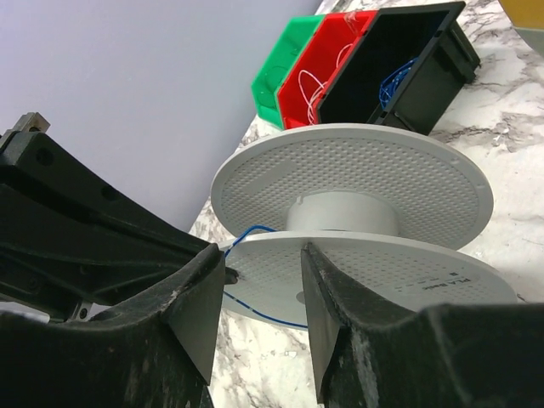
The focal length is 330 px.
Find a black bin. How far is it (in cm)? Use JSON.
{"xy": [401, 25], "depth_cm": 39.0}
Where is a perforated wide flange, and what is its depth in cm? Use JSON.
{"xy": [439, 193], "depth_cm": 19.5}
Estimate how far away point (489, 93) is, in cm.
33.6
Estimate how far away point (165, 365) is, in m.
0.072
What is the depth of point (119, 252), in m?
0.159
